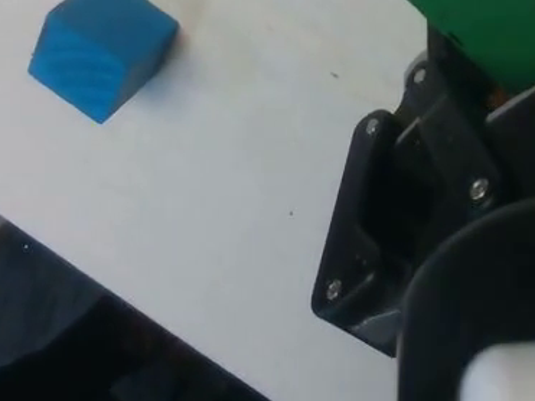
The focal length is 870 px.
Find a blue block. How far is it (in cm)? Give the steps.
Position in the image: (107, 39)
Edges: (50, 10), (148, 80)
Size in pixels = √((148 - 50)² + (80 - 10)²) = 120 px
True size ≈ 6.6 cm
Distance from the camera = focal length · true size / size in pixels = 870 · 6.6 / 120 = 47.9 cm
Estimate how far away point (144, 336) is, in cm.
195.3
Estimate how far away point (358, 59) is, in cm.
45.8
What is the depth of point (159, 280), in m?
0.619
